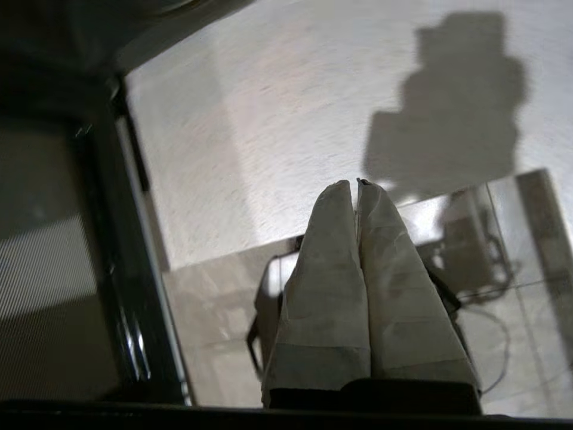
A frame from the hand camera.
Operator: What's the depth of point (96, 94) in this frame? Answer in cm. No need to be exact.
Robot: 44 cm
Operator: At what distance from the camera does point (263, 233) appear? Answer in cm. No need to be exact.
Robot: 40 cm
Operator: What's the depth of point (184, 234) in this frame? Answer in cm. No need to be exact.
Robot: 44 cm
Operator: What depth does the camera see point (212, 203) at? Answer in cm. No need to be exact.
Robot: 42 cm
